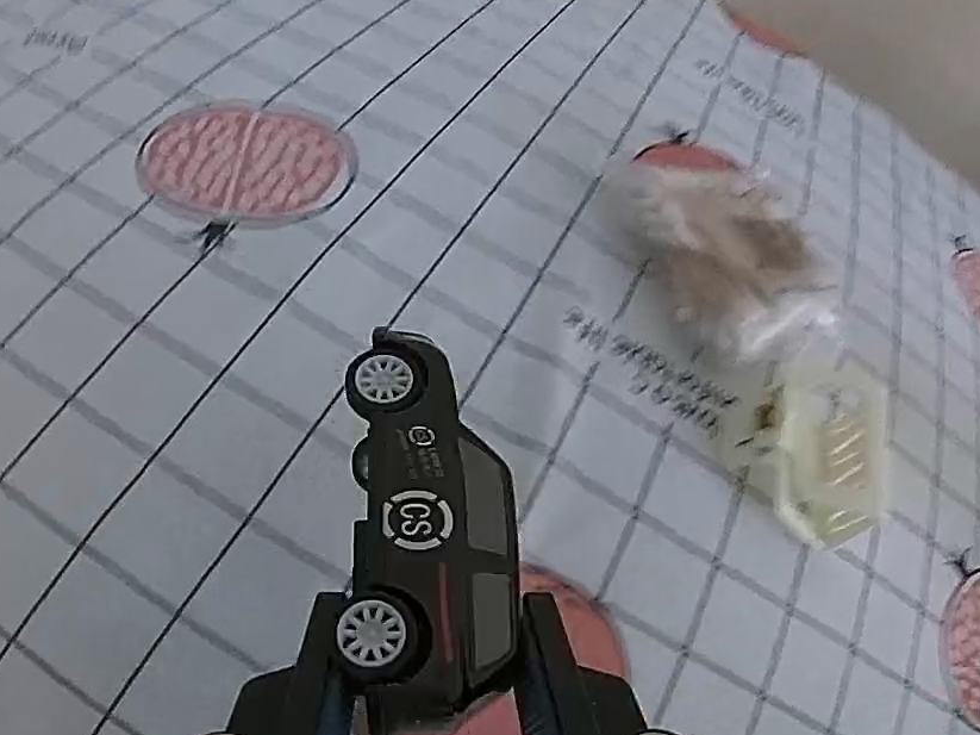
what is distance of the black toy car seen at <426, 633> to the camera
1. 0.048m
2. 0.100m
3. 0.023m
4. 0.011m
2
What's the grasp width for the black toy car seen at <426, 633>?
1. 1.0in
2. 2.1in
1
